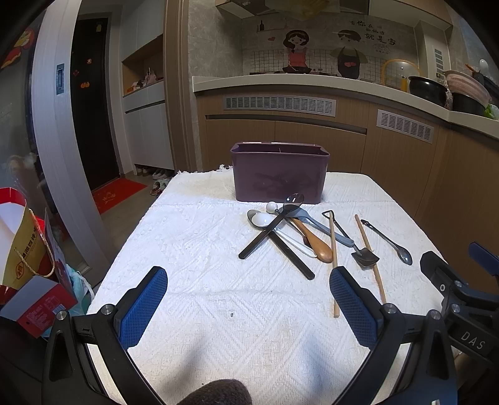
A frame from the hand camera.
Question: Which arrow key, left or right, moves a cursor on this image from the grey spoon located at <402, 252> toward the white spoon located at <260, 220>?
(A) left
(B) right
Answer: A

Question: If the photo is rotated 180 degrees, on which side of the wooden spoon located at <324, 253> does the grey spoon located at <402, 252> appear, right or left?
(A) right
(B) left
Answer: B

